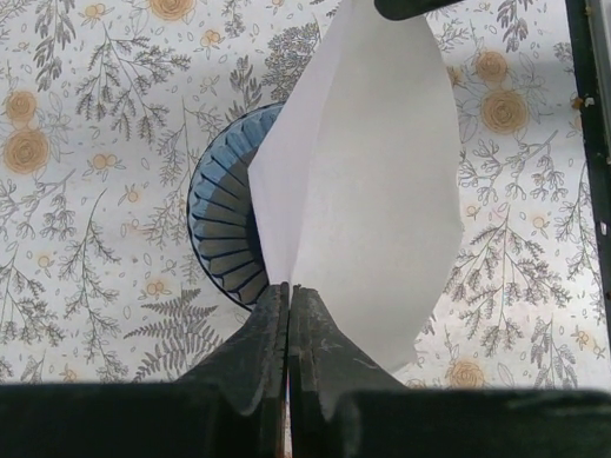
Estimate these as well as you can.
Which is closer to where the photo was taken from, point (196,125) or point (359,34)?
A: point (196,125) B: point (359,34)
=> B
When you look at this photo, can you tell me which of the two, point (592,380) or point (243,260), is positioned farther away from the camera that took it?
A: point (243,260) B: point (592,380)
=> B
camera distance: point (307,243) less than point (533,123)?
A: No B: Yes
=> B
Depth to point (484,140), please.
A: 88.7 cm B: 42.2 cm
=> B
